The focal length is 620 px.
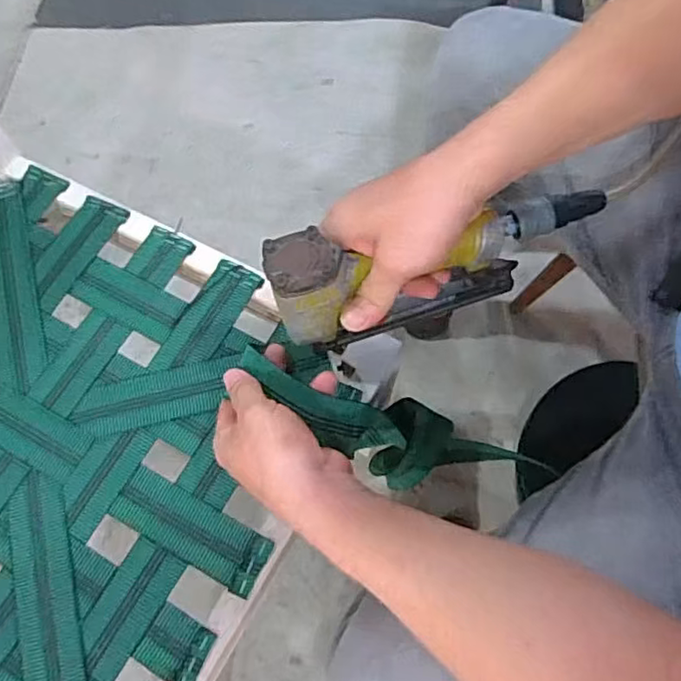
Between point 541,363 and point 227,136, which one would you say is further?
point 227,136

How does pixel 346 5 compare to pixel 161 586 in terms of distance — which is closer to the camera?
pixel 161 586

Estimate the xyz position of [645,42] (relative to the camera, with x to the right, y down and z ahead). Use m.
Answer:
(0.171, -0.167, 0.345)

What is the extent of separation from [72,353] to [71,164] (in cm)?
68.2

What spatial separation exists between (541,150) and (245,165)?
0.835 metres

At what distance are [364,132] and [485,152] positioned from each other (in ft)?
2.677

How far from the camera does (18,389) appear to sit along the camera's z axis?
52.9cm

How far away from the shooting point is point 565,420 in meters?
0.899

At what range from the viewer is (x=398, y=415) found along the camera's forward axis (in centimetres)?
65.3

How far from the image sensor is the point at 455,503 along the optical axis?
35.94 inches

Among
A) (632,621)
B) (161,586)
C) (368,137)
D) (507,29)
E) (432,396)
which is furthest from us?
(368,137)

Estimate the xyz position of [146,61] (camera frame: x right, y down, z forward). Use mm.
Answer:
(-373, -537, 1188)

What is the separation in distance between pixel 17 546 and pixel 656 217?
56.3 centimetres

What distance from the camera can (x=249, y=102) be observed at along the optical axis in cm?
116.9

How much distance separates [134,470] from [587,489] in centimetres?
35.4

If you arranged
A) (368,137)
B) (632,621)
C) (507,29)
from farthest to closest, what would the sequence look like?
1. (368,137)
2. (507,29)
3. (632,621)

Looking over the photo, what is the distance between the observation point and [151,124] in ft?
3.738

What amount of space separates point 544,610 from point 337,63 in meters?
1.104

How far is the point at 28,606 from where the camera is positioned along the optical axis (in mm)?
473

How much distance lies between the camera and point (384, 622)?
1.335ft

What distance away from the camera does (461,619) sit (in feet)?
1.111

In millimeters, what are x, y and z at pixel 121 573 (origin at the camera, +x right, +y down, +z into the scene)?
(-169, 181, 477)

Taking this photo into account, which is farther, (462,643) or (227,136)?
(227,136)
